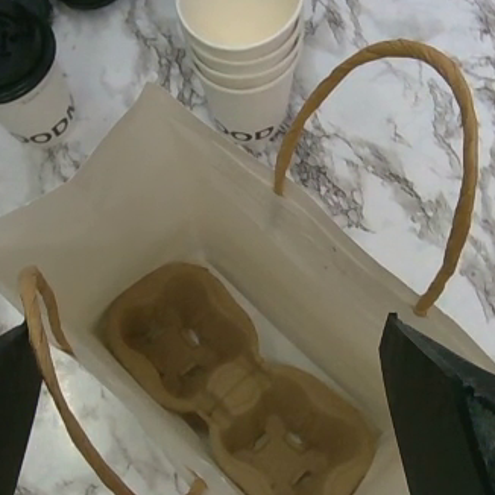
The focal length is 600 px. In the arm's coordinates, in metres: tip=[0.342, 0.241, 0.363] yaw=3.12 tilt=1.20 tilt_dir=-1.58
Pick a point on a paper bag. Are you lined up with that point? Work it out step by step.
Paper bag: pixel (164, 193)
Spot straight below the gripper: (242, 419)
Gap right in the picture ≈ -0.040 m
Gap up in the picture ≈ 0.122 m
Picture right, in the arm's axes = (cos(yaw), sin(yaw)) = (cos(3.12), sin(3.12)) = (-1.000, 0.022)
Picture up, in the arm's axes = (-sin(yaw), cos(yaw)) = (-0.022, -1.000)
Move = gap right * picture right + gap up * picture up = -0.040 * (-1.000, 0.022) + 0.122 * (-0.022, -1.000) = (0.037, -0.123) m
Goal = tip + move = (0.342, 0.241) + (0.037, -0.123) = (0.379, 0.118) m
Distance to move = sqrt(0.037^2 + (-0.123)^2) = 0.128 m
Lined up (within 0.02 m)? 0.128 >= 0.02, so no
